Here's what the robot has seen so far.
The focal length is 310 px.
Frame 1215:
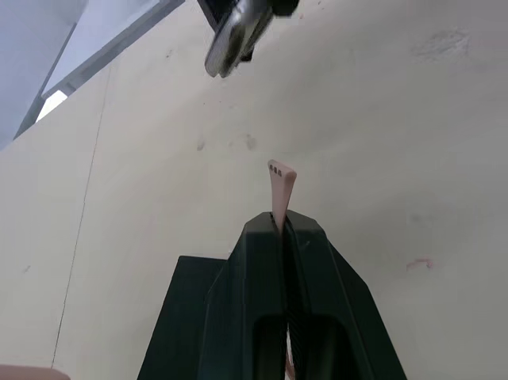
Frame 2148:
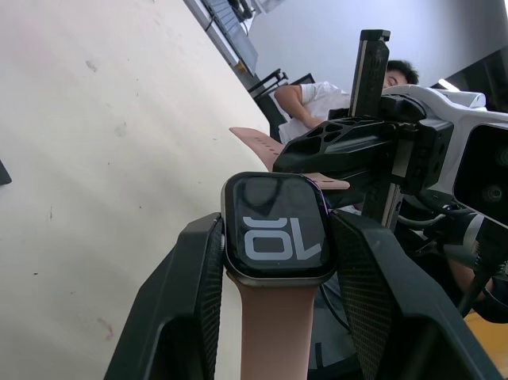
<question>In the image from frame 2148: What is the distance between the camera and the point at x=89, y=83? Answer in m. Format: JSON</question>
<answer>{"value_m": 0.217}</answer>
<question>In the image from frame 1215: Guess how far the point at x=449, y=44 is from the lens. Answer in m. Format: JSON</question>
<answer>{"value_m": 0.172}</answer>
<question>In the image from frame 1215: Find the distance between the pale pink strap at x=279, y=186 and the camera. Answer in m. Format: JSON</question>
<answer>{"value_m": 0.087}</answer>
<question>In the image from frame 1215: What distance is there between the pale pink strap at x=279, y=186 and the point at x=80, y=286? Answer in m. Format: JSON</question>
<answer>{"value_m": 0.228}</answer>
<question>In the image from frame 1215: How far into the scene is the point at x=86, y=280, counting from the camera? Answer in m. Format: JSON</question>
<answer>{"value_m": 0.245}</answer>
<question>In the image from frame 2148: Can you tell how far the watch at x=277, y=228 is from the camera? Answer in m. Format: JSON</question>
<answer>{"value_m": 0.096}</answer>
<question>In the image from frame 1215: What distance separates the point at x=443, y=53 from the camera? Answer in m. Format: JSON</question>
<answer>{"value_m": 0.170}</answer>
